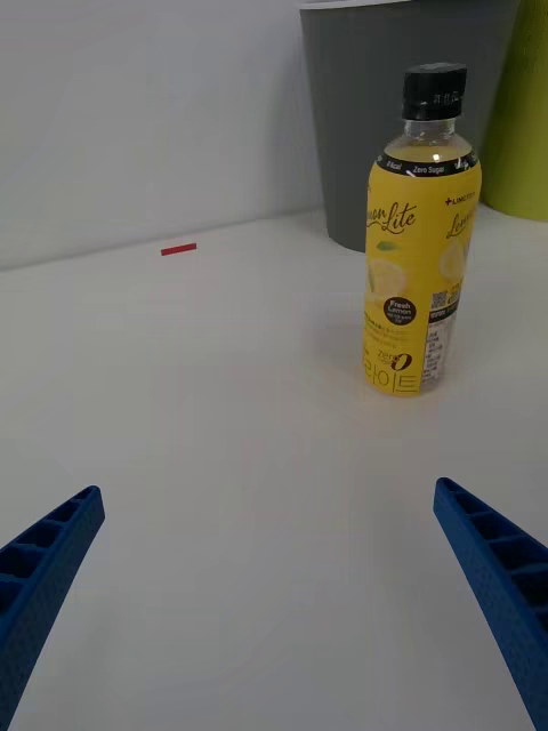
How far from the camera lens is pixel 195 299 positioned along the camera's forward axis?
19.05 inches

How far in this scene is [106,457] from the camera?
12.65 inches

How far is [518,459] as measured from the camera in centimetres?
27.8

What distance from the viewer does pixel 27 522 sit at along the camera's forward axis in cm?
28.4

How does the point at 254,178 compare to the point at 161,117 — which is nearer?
the point at 161,117

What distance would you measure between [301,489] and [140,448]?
0.404 feet

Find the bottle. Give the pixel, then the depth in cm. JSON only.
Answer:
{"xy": [417, 241], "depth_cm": 25.4}

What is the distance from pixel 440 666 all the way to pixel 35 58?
0.623 meters

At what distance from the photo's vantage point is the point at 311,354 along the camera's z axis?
0.387 metres

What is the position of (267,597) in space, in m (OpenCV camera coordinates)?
(-0.002, 0.119, 0.231)

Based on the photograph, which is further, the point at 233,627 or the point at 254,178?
the point at 254,178

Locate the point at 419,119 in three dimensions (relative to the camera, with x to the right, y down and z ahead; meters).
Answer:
(0.075, -0.127, 0.227)

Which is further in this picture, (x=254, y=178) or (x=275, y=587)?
(x=254, y=178)

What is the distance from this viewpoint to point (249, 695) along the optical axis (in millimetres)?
199

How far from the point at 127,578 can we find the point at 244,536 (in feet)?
0.225

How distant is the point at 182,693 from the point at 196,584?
5.0 cm

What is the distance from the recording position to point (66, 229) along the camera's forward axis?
582mm

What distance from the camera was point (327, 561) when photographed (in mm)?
242
